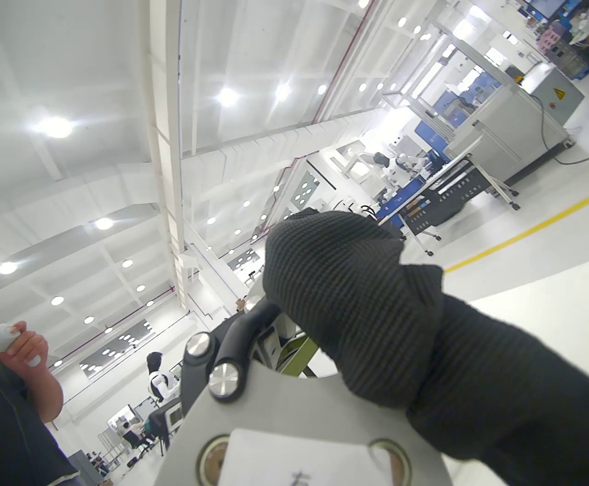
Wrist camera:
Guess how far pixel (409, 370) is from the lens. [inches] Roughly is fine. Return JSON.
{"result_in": 2}

